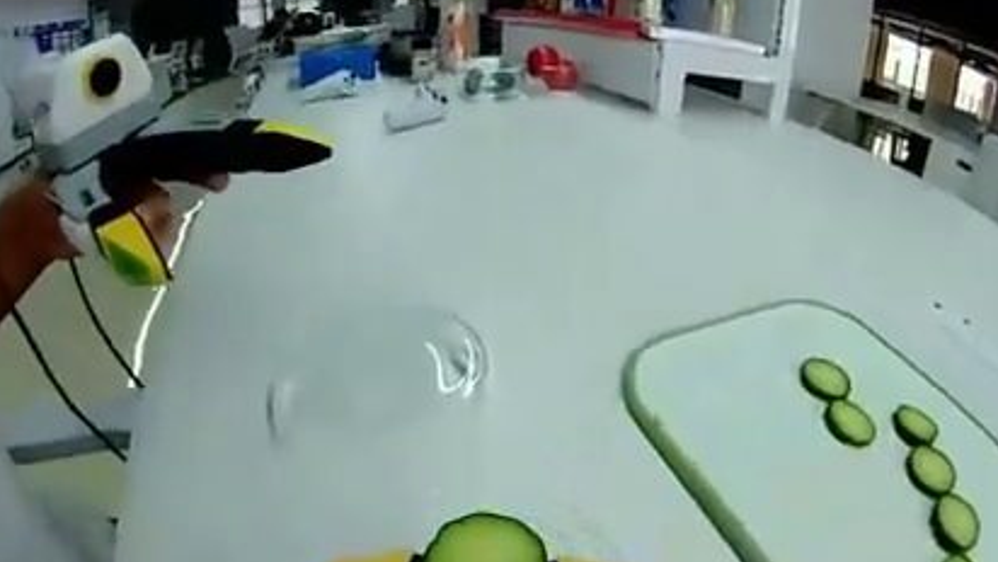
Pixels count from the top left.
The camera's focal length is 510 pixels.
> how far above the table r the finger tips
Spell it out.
two inches
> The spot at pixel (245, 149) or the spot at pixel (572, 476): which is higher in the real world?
the spot at pixel (245, 149)
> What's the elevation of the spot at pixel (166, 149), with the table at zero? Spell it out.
four inches
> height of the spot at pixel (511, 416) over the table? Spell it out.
zero inches
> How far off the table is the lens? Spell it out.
seven inches
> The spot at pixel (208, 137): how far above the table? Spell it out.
five inches
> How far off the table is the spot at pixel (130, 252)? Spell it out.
three inches
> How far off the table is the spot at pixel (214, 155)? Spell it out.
four inches
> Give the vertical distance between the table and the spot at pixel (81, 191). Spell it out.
four inches
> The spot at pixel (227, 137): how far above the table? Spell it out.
four inches
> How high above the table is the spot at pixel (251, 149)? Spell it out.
four inches
